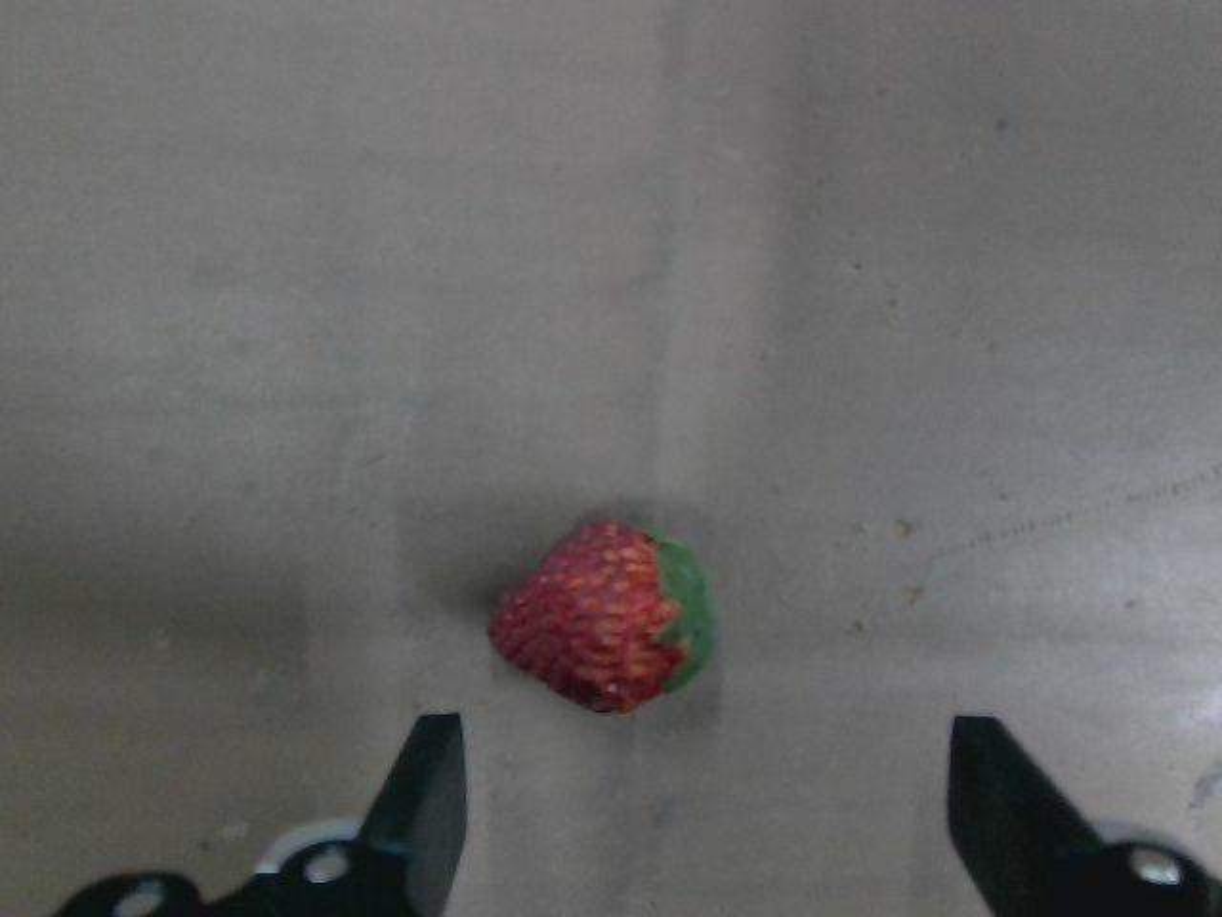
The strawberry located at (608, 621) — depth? Depth: 0.150 m.
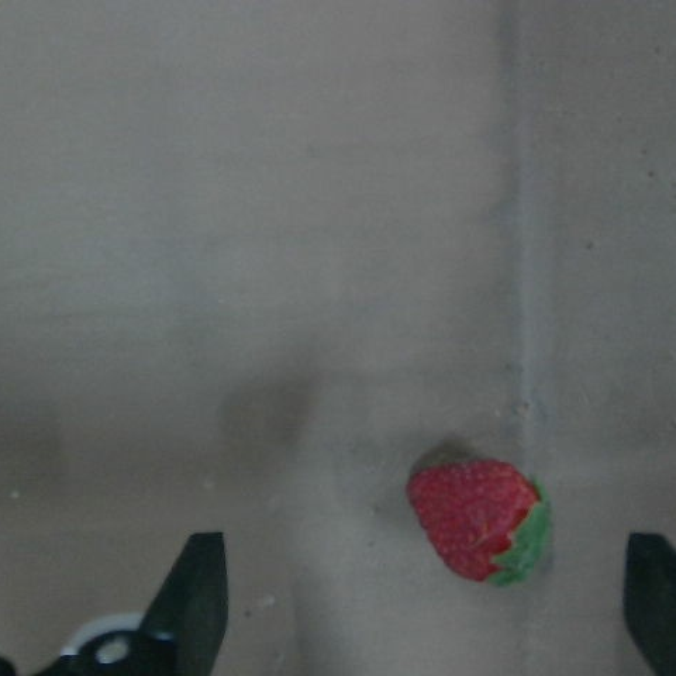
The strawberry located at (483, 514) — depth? Depth: 0.179 m.
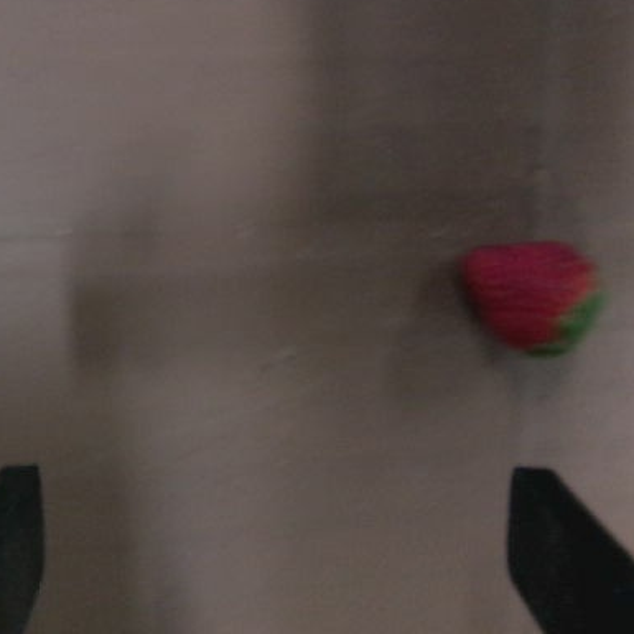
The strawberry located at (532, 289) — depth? Depth: 0.231 m.
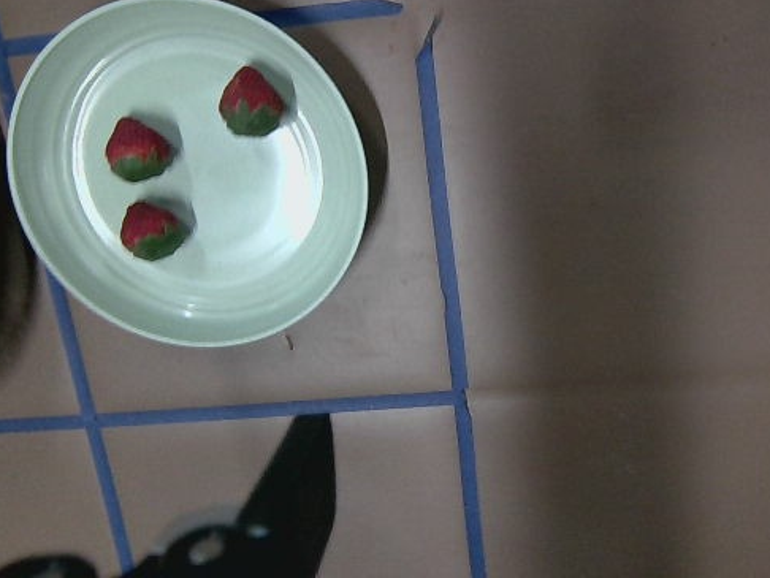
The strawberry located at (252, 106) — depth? Depth: 0.396 m.
